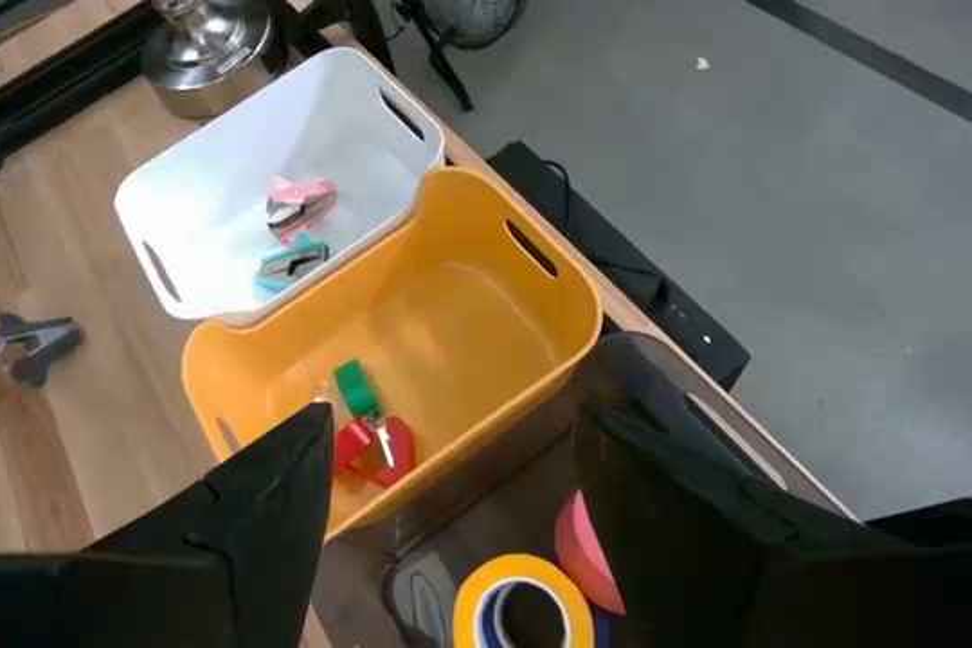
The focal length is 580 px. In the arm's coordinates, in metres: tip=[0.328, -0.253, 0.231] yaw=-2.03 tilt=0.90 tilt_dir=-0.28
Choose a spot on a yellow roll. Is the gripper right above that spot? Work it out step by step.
Yellow roll: at (519, 603)
Where the gripper would land: (519, 558)
Error right in the image ~ -0.003 m
Error up in the image ~ -0.016 m
Image right, in the arm's axes = (cos(yaw), sin(yaw)) = (cos(-2.03), sin(-2.03)) = (-0.443, -0.896)
Image up, in the arm's axes = (-sin(yaw), cos(yaw)) = (0.896, -0.443)
Move = error right * image right + error up * image up = -0.003 * (-0.443, -0.896) + (-0.016) * (0.896, -0.443) = (-0.013, 0.010) m
Target = tip + move = (0.328, -0.253) + (-0.013, 0.010) = (0.315, -0.243) m
Distance to move = sqrt((-0.013)**2 + 0.010**2) = 0.016 m
Lined up (within 0.02 m)? 0.016 < 0.02, so yes
